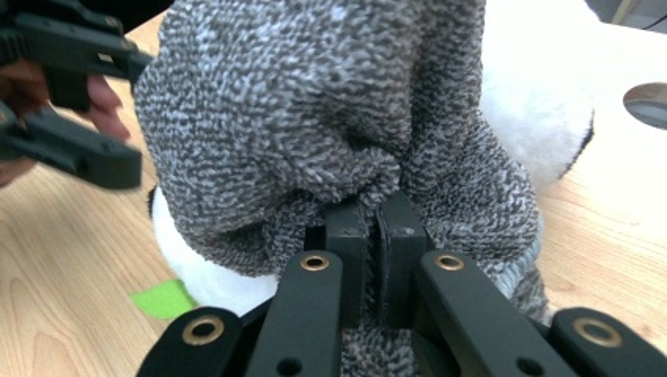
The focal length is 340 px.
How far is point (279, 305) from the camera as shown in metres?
0.059

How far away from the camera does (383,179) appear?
9.0 centimetres

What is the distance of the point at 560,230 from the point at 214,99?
0.208 meters

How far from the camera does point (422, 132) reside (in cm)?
9.1

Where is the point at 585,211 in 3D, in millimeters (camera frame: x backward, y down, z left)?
(-203, 14, -151)

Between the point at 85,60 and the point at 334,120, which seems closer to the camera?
the point at 334,120

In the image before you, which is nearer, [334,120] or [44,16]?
[334,120]

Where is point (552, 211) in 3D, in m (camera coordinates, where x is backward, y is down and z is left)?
(-0.206, 0.014, -0.134)

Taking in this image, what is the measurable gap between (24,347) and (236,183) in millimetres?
243

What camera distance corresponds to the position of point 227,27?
6.9 cm

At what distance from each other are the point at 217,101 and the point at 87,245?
252 mm

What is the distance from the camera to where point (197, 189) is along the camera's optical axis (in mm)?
79

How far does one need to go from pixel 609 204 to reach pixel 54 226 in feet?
1.297

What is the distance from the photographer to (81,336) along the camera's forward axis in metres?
0.213

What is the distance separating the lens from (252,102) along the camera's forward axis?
2.71 inches

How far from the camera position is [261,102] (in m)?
0.068

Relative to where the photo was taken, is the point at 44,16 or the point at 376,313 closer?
the point at 376,313

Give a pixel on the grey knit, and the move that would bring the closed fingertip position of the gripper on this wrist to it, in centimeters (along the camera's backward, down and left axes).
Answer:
[331, 118], offset (3.9, -2.1, 0.9)
